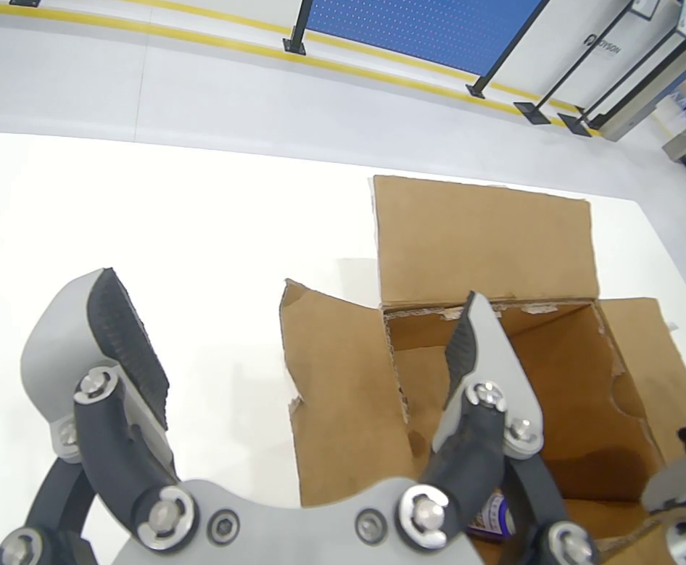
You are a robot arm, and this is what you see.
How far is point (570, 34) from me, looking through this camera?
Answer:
About 247.6 cm.
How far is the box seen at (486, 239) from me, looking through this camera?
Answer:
About 36.6 cm.
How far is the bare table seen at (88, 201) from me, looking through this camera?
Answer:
About 40.1 cm.
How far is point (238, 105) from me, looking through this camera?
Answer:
About 171.7 cm.
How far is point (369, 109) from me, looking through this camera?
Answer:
About 212.5 cm.
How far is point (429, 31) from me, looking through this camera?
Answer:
About 227.1 cm.
